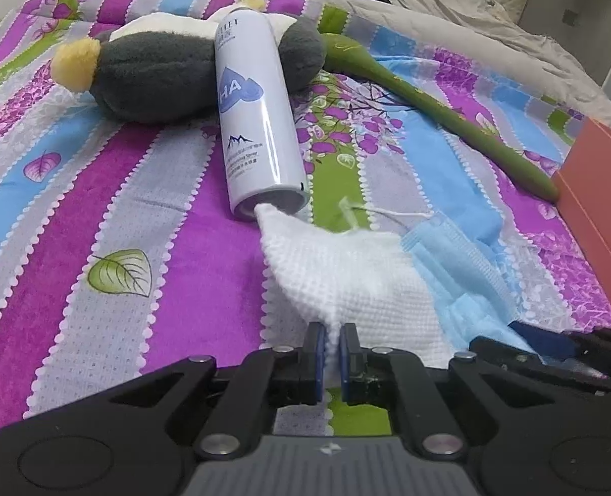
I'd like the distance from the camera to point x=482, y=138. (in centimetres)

Depth: 44.7 centimetres.

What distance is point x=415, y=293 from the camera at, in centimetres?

Depth: 21.2 centimetres.

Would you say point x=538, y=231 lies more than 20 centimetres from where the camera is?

Yes

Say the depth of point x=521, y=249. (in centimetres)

Around 31.8 centimetres.

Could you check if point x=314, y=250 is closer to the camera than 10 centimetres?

No

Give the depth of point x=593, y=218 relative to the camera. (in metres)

Depth: 0.335 metres.

